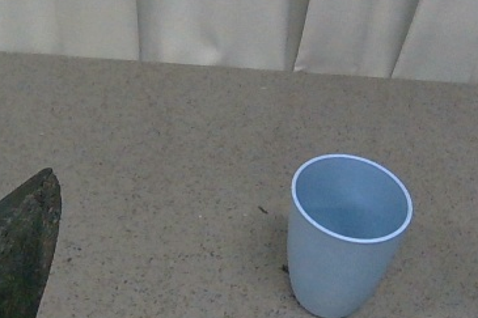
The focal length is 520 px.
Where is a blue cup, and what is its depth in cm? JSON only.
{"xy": [350, 219], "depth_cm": 40.0}
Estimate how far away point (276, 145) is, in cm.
54.6
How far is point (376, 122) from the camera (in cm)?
59.0
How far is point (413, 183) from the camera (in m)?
0.509
